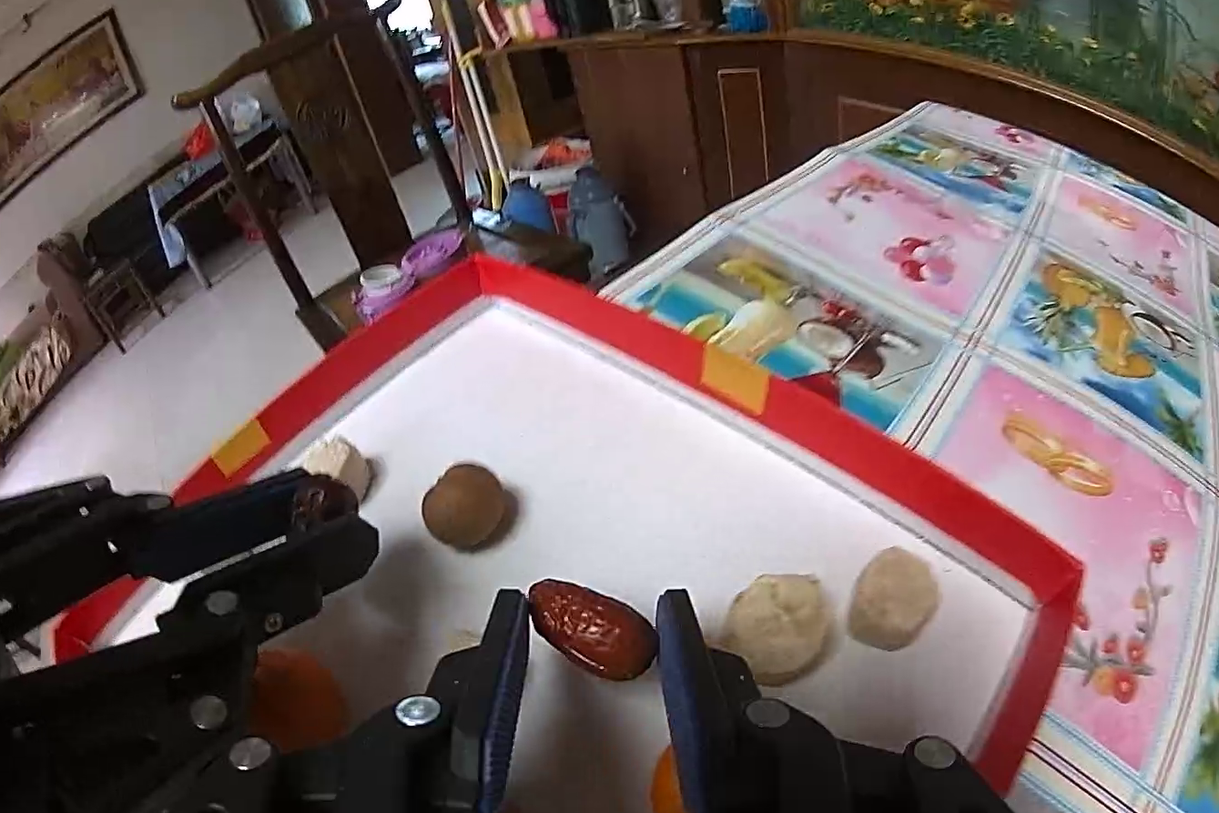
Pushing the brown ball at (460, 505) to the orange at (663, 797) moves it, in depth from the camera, closer
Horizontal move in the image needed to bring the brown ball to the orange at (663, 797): right.
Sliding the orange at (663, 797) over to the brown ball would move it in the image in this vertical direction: up.
